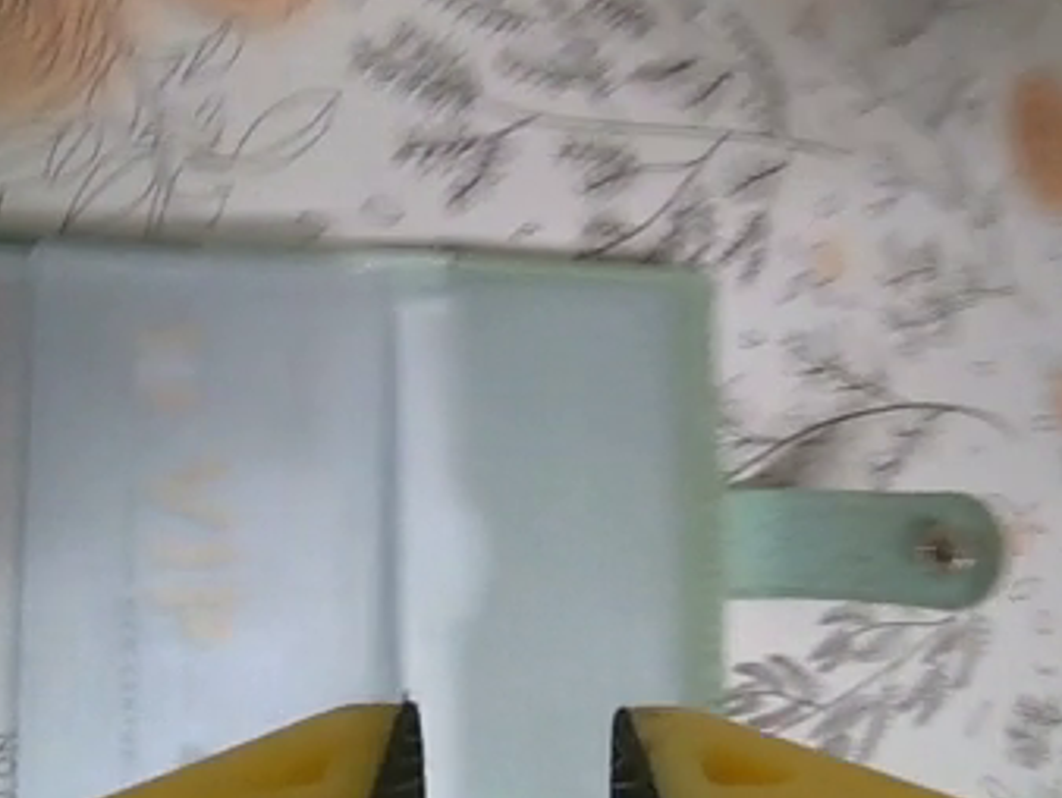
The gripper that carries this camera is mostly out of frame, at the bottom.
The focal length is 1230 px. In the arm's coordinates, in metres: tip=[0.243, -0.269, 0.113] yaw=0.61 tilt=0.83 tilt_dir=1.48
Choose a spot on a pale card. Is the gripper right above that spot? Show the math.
Pale card: at (158, 563)
Going straight down, the gripper lands at: (142, 650)
Gap right in the picture ≈ 0.002 m
Gap up in the picture ≈ 0.012 m
Picture right, in the arm's axes = (cos(yaw), sin(yaw)) = (cos(0.61), sin(0.61)) = (0.820, 0.573)
Picture up, in the arm's axes = (-sin(yaw), cos(yaw)) = (-0.573, 0.820)
Move = gap right * picture right + gap up * picture up = 0.002 * (0.820, 0.573) + 0.012 * (-0.573, 0.820) = (-0.005, 0.011) m
Target = tip + move = (0.243, -0.269) + (-0.005, 0.011) = (0.238, -0.258) m
Length of the move = sqrt((-0.005)^2 + 0.011^2) = 0.012 m
Lined up (within 0.02 m)? 0.012 < 0.02, so yes
